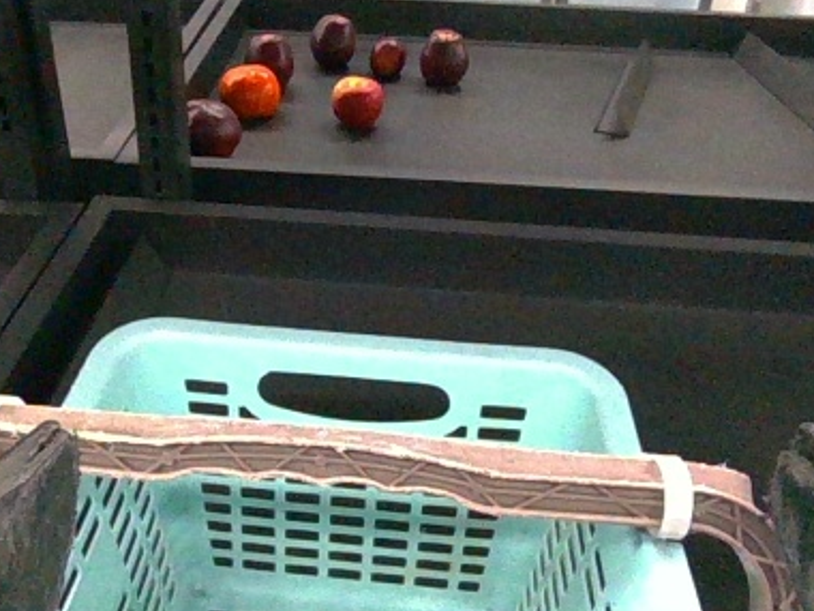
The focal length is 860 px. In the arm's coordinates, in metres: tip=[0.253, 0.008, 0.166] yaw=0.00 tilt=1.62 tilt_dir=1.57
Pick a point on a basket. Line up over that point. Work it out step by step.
Basket: at (367, 352)
Spot straight below the gripper: below the picture
Offset right in the picture ≈ 0.011 m
Offset up in the picture ≈ 0.319 m
Picture right, in the arm's axes = (cos(yaw), sin(yaw)) = (cos(0.00), sin(0.00)) = (1.000, 0.000)
Picture up, in the arm's axes = (-sin(yaw), cos(yaw)) = (0.000, 1.000)
Move = offset right · picture right + offset up · picture up = 0.011 · (1.000, 0.000) + 0.319 · (0.000, 1.000) = (0.011, 0.319) m
Target = tip + move = (0.253, 0.008) + (0.011, 0.319) = (0.264, 0.327) m
Length of the move = √(0.011² + 0.319²) = 0.319 m
Lined up before moving (within 0.02 m)? 0.319 ≥ 0.02, so no
